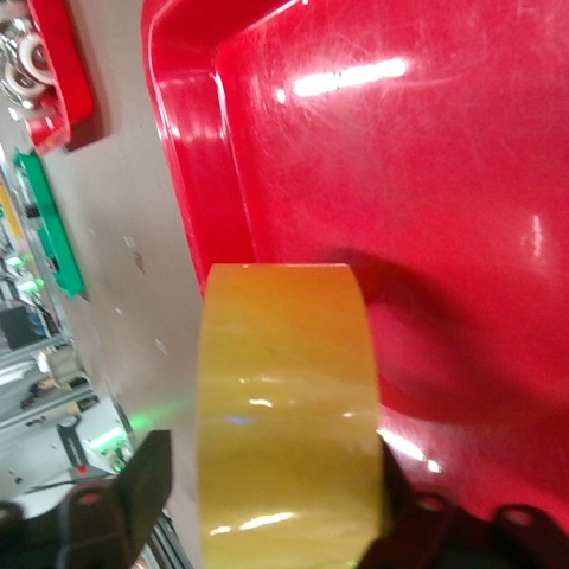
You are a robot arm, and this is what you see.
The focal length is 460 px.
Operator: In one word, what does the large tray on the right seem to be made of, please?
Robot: Plastic
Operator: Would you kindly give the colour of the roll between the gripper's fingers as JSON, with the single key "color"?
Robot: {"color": "yellow"}
Operator: If I want the fingers aimed exactly at the tape near (287, 402), how do I shift them without going forward? Use mm. No need to be exact.
Robot: right: 7 mm and up: 33 mm
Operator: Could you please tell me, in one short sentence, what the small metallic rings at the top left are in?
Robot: The metallic rings are in a red container.
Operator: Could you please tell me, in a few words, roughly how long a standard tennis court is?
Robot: About 24 metres
